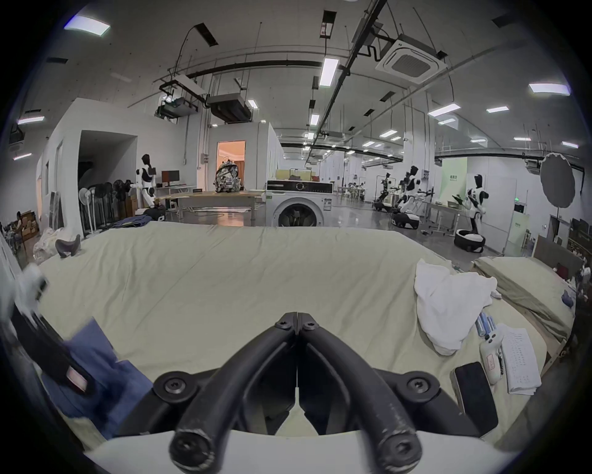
nearer item, the surface at <360, 333> vs the surface at <345, 117>	the surface at <360, 333>
measured depth of the surface at <422, 119>	4.51 m
the surface at <428, 181> distance to camera	5.12 m
farther of the surface at <385, 160> and the surface at <376, 359>	the surface at <385, 160>
